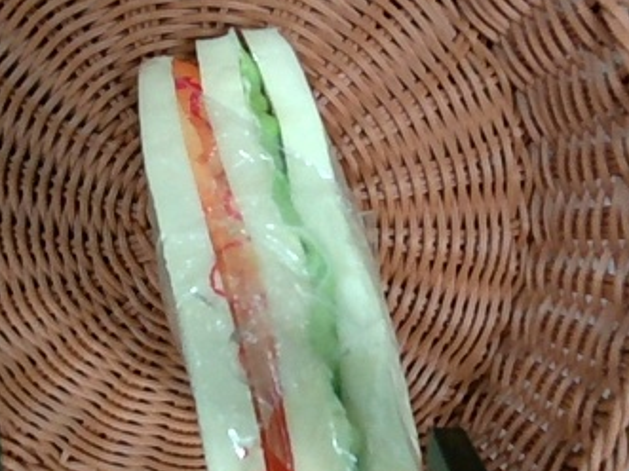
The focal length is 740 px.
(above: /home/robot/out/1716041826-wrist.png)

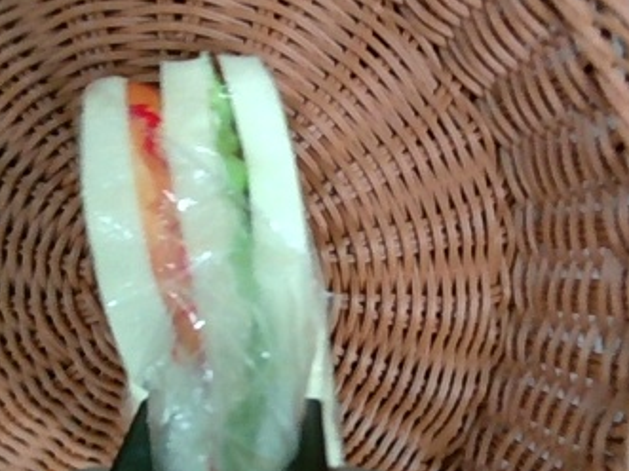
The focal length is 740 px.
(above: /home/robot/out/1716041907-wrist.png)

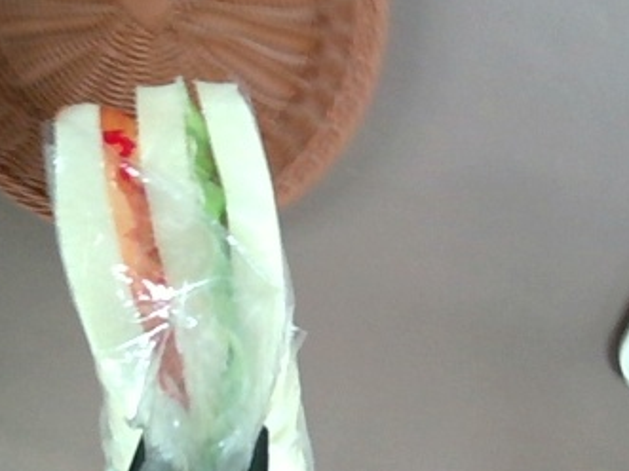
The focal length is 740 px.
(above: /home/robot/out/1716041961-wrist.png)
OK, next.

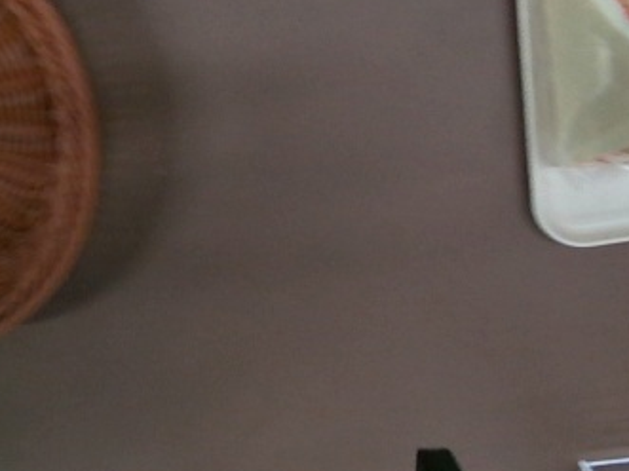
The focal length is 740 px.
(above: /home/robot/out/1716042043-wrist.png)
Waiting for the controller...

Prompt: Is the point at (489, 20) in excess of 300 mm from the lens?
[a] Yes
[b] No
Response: [a] Yes

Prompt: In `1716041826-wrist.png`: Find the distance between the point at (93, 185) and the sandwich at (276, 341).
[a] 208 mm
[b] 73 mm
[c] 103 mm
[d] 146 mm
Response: [c] 103 mm

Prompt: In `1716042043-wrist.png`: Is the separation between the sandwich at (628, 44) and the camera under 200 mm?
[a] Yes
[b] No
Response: [b] No

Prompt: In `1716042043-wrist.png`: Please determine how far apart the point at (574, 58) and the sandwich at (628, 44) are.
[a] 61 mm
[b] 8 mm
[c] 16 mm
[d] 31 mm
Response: [d] 31 mm

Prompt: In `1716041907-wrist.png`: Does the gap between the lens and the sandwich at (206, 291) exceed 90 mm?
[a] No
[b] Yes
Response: [b] Yes

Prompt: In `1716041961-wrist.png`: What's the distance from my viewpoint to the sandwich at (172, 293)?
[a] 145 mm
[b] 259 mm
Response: [a] 145 mm

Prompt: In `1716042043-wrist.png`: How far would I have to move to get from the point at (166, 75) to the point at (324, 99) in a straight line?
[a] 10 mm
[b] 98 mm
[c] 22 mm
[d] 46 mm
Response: [b] 98 mm

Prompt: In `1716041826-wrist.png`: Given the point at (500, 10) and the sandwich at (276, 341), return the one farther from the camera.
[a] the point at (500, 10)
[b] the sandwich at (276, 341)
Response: [a] the point at (500, 10)

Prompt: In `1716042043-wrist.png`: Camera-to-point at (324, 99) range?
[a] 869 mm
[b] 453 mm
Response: [b] 453 mm

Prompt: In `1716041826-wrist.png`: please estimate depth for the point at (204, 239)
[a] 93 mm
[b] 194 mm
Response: [b] 194 mm

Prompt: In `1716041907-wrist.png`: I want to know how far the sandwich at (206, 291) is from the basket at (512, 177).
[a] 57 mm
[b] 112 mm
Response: [b] 112 mm

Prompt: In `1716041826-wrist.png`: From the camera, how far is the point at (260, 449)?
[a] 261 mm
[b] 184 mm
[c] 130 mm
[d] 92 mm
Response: [b] 184 mm

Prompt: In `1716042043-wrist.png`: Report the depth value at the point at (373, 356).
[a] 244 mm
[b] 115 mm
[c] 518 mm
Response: [c] 518 mm

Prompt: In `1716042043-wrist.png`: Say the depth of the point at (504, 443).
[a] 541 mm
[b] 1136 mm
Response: [a] 541 mm

